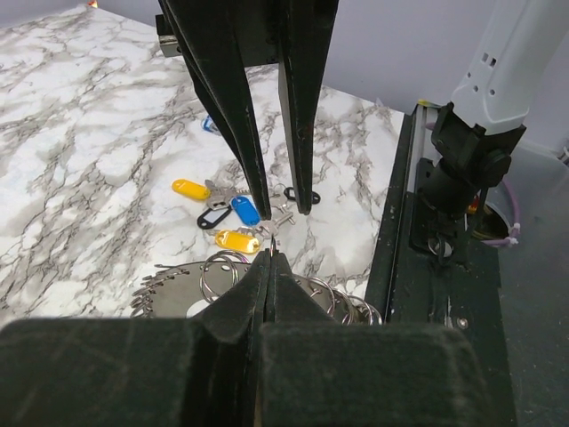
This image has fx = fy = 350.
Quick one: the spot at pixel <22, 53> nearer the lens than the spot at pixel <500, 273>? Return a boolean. False
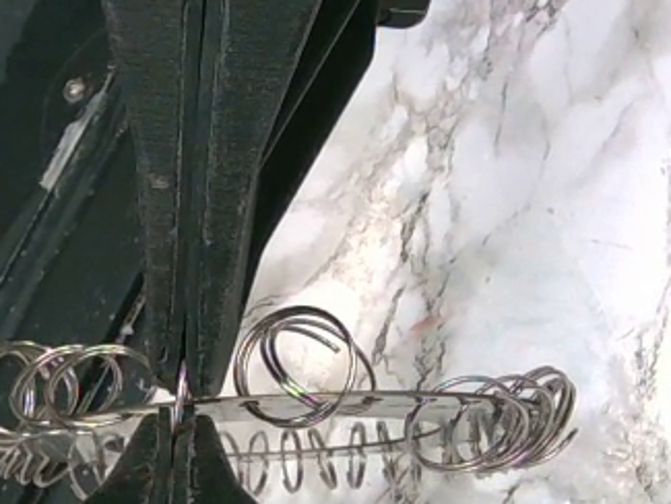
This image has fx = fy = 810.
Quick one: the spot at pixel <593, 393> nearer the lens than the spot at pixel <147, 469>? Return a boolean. False
